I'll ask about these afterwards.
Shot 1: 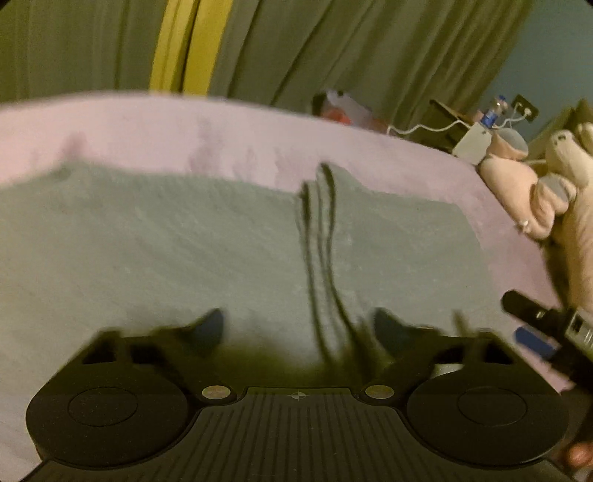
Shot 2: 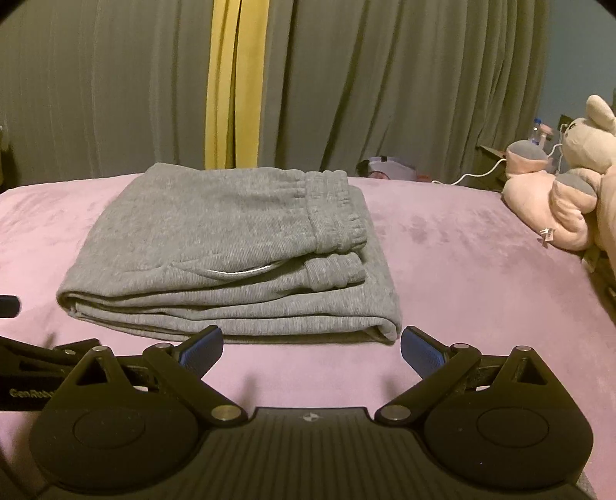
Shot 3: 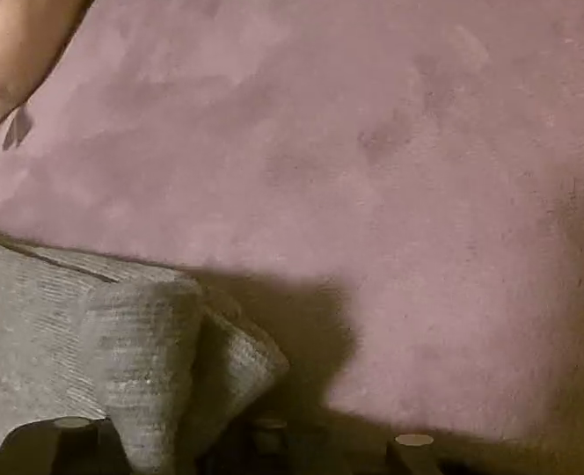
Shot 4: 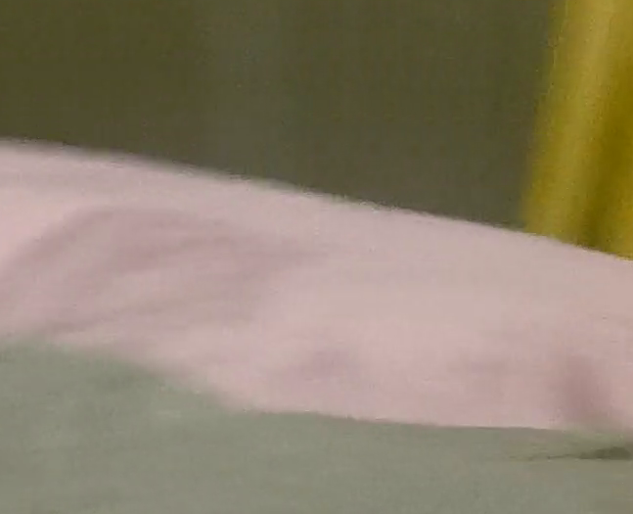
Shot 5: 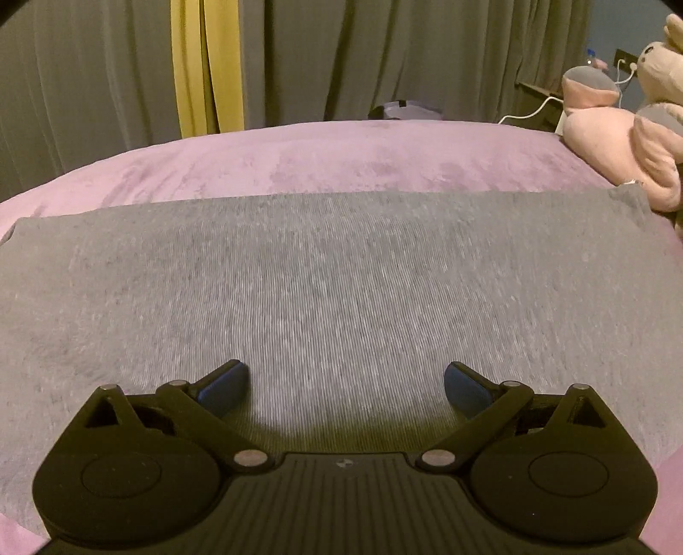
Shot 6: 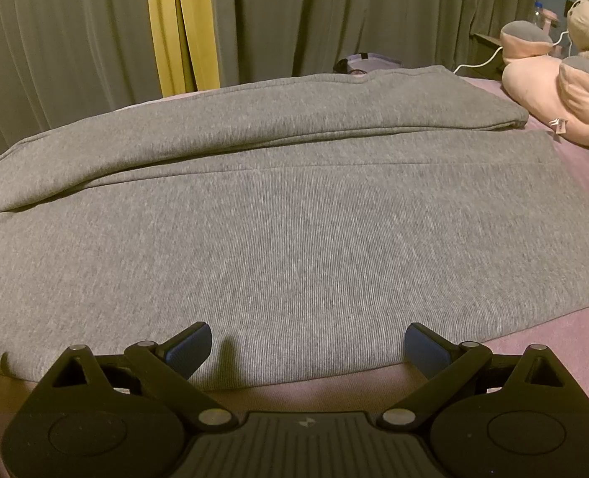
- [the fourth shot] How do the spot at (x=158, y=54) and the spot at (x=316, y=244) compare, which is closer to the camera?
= spot at (x=316, y=244)
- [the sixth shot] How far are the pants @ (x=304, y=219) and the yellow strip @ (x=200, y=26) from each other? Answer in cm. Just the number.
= 102.2
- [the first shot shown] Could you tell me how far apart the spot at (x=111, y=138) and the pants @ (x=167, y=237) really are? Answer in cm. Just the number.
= 17.9
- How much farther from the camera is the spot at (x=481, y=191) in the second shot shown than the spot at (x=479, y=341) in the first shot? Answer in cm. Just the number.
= 51.1
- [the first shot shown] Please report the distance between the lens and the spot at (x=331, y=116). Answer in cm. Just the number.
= 102.9
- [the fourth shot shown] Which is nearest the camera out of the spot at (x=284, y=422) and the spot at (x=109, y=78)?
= spot at (x=284, y=422)
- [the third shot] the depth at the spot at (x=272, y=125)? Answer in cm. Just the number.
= 19.6
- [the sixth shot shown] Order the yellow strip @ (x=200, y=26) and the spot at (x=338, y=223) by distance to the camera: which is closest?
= spot at (x=338, y=223)
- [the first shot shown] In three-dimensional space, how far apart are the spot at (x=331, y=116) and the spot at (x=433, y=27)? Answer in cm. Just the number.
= 69.1
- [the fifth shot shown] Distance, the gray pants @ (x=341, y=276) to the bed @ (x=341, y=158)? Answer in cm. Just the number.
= 16.2
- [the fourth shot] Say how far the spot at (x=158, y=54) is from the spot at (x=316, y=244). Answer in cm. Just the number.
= 84.6
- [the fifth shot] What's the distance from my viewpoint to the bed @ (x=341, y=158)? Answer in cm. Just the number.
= 28.7
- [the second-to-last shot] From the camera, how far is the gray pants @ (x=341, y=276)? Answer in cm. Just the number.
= 17.9
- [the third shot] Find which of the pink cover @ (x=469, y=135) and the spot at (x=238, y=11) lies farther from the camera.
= spot at (x=238, y=11)
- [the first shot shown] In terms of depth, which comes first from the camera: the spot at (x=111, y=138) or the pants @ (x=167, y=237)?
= pants @ (x=167, y=237)
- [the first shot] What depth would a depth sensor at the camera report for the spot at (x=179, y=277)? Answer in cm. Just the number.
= 13.5
